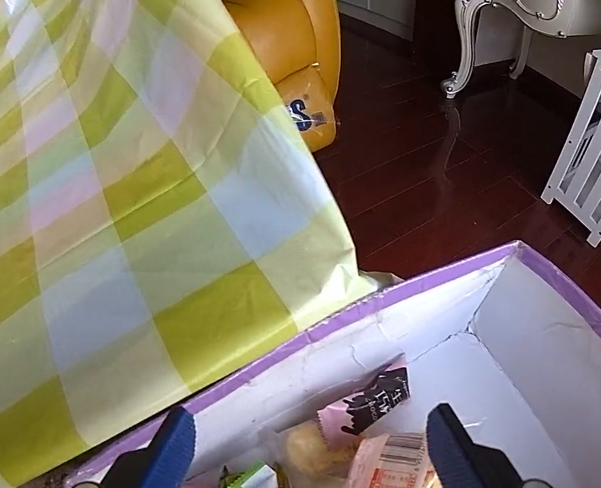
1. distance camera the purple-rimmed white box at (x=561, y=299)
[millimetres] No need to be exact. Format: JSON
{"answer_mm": 207}
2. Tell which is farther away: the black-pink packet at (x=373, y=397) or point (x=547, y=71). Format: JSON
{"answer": "point (x=547, y=71)"}
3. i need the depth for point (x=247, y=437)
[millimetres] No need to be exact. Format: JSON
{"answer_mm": 245}
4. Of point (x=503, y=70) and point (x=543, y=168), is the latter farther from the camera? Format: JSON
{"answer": false}
